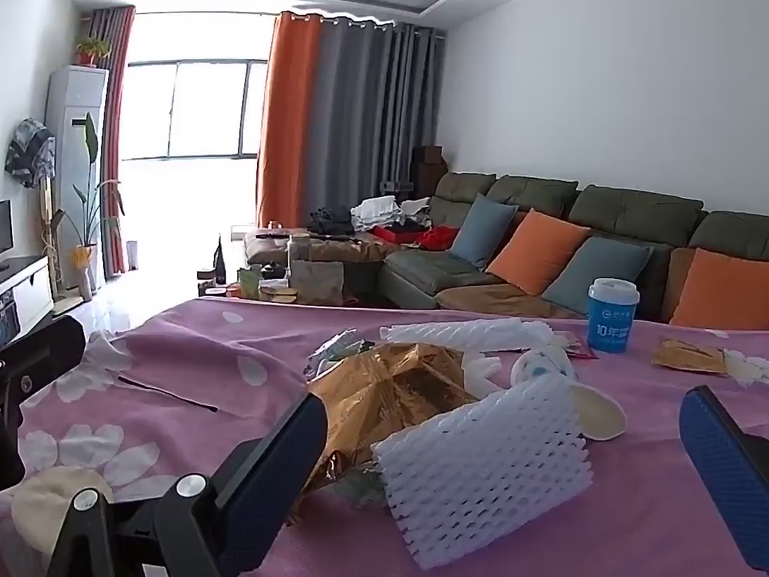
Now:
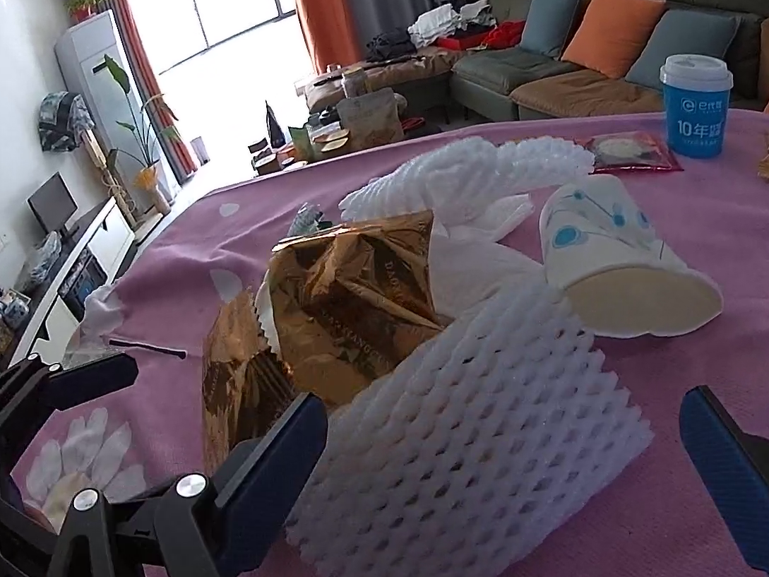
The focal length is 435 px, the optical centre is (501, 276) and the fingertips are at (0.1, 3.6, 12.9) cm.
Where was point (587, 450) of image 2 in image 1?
[559, 478]
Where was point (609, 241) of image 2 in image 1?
[567, 375]
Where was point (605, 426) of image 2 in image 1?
[571, 468]
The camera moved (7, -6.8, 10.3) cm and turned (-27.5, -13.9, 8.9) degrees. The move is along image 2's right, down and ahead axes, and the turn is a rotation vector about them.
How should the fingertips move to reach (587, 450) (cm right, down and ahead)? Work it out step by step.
Match in image 1: (559, 478)
Lens distortion: noticeable, but triangulation still works here
Without the rotation = (559, 478) rotated by (27.5, 13.9, -8.9) degrees = (678, 243)
Parallax in y = 243 - 450 = -207 px
Pixels from centre = 243 - 276 = -33 px
Depth = (focal length · move down - pixels from centre · move ahead) / parallax = (435 · (-6.8) - (-33) · 10.3) / (-207) = (-2958 - (-339.9)) / (-207) = -2618.1 / (-207) = 12.6 cm
Right of the camera ≈ 2.7 cm
Down from the camera ≈ 5.5 cm
From the fingertips = (right, down, depth) - fingertips = (2.7, 5.5, 12.6) - (0.1, 3.6, 12.9) = (2.6, 1.9, -0.3) cm
Between the fingers? maybe
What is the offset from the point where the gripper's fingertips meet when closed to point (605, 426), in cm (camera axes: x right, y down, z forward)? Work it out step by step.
Match in image 1: (571, 468)
Lens distortion: noticeable, but triangulation still works here
Without the rotation = (571, 468) rotated by (27.5, 13.9, -8.9) degrees = (690, 232)
Parallax in y = 232 - 426 = -194 px
Pixels from centre = 232 - 276 = -44 px
Depth = (focal length · move down - pixels from centre · move ahead) / parallax = (435 · (-6.8) - (-44) · 10.3) / (-194) = (-2958 - (-453.2)) / (-194) = -2504.8 / (-194) = 12.9 cm
Right of the camera ≈ 3.3 cm
Down from the camera ≈ 4.8 cm
From the fingertips = (right, down, depth) - fingertips = (3.3, 4.8, 12.9) - (0.1, 3.6, 12.9) = (3.2, 1.2, 0.0) cm
Between the fingers? maybe
